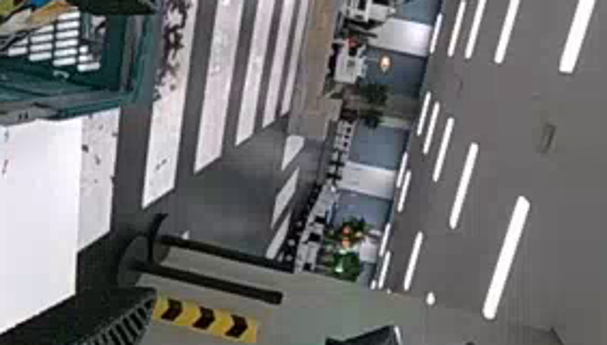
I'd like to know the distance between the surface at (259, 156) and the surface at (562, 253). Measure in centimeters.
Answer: 324 cm.
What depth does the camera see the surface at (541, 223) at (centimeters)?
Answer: 369 cm.
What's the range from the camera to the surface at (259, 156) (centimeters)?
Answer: 533 cm.
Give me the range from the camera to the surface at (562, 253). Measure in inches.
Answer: 126 in.
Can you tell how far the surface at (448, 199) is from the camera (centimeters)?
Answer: 717 cm.
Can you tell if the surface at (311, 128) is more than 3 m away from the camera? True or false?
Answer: True.
